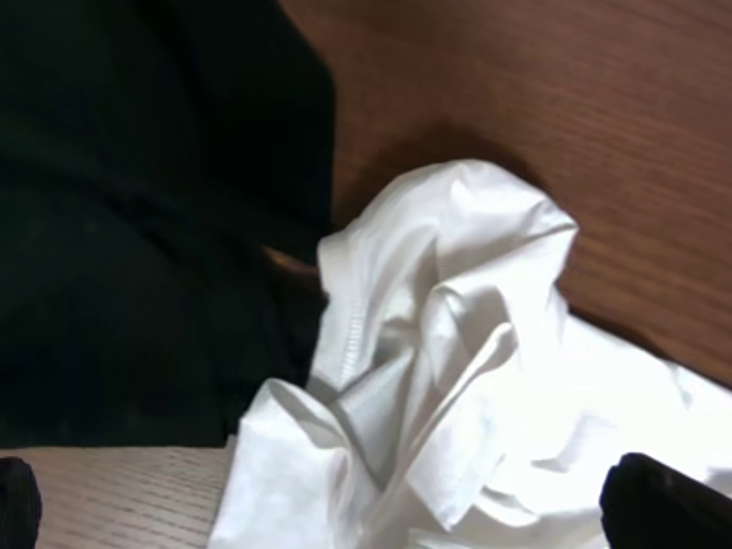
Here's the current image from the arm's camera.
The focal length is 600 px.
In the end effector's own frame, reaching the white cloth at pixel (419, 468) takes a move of 4.3 cm right, 12.2 cm down and 13.1 cm forward.
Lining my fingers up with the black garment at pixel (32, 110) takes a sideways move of 11.7 cm left.
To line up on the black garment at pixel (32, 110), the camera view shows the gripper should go up.
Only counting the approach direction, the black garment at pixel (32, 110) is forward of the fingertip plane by 17.6 cm.
